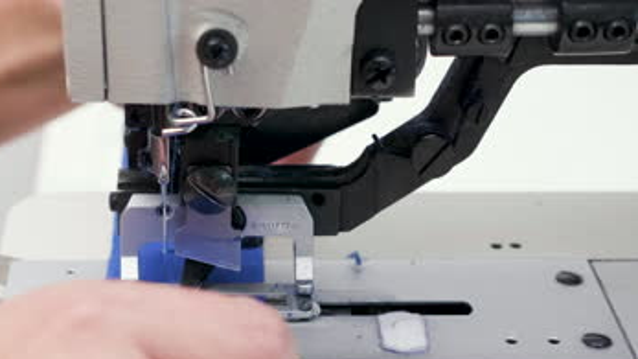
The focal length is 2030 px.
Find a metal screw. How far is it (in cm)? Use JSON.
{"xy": [210, 188], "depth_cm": 55.7}
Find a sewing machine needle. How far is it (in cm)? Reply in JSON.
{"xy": [164, 205], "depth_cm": 56.4}
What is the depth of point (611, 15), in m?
0.521
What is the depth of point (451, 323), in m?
0.589
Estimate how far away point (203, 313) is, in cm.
44.9
